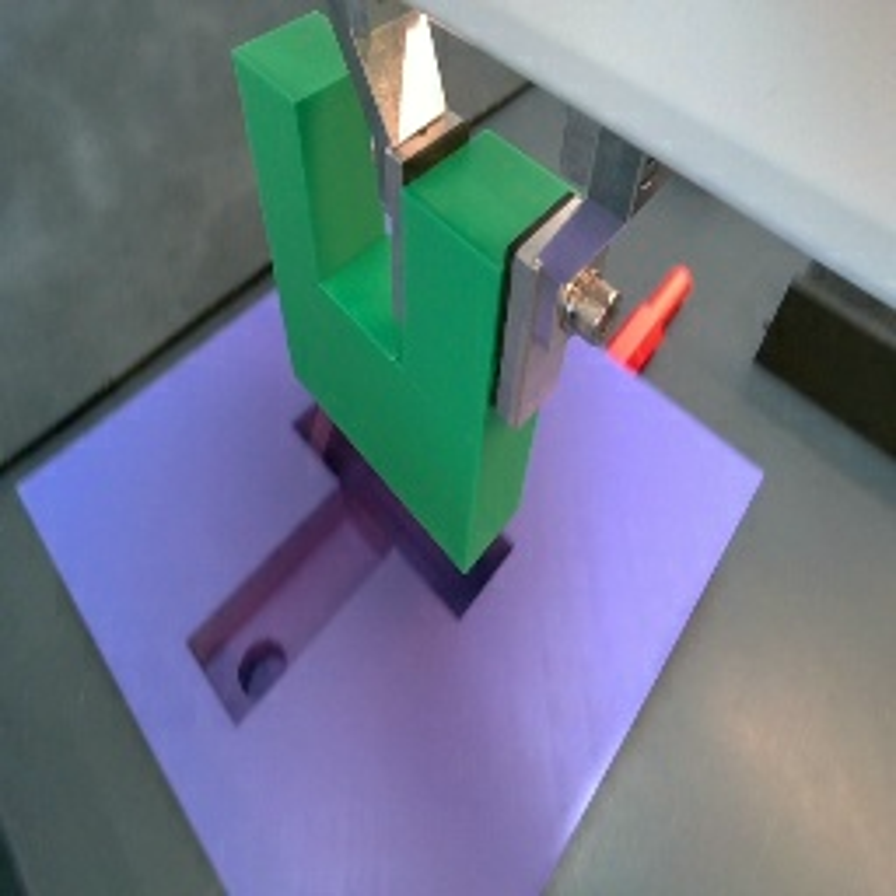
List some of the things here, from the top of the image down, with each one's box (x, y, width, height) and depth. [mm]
1. red plastic object: [609, 266, 84, 105], 325 mm
2. black rectangular block: [756, 266, 140, 189], 309 mm
3. purple square board: [21, 298, 739, 598], 185 mm

